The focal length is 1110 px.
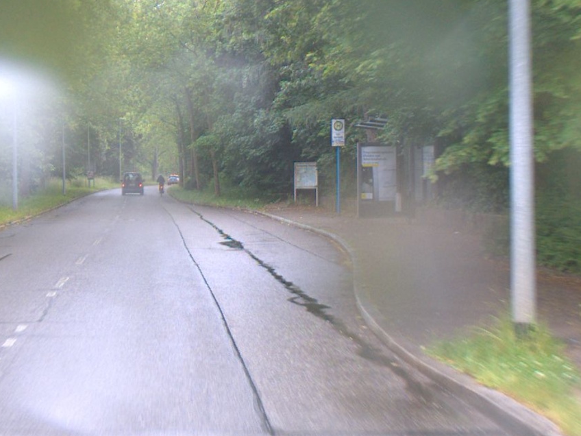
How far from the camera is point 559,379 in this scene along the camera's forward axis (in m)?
7.86

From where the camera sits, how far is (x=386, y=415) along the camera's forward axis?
7532 millimetres

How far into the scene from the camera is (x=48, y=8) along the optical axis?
1094 inches

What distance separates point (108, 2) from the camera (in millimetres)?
30976

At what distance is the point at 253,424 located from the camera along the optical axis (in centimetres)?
730

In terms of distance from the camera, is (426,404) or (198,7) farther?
(198,7)

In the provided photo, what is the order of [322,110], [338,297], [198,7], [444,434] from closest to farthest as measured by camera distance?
[444,434], [338,297], [322,110], [198,7]

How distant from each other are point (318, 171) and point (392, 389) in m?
41.3

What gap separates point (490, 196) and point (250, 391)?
60.5 ft

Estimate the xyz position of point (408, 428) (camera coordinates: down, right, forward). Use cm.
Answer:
(129, 75, 725)

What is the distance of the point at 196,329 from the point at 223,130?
4188 cm

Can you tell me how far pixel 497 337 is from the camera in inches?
358

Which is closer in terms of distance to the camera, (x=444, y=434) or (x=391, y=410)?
(x=444, y=434)

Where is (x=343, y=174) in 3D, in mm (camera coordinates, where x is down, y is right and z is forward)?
(-1606, 2046, 43236)

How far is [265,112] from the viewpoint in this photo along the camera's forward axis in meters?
48.7

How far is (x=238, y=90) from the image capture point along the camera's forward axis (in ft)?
182

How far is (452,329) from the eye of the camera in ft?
37.0

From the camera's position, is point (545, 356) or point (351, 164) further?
point (351, 164)

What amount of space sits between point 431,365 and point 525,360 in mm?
942

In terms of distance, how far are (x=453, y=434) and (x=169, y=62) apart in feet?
220

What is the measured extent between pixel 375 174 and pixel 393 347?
26.6 m

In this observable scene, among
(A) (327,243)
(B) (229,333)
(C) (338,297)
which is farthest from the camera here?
(A) (327,243)

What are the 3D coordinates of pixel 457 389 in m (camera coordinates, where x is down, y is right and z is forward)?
(1.20, 1.23, 8.38)
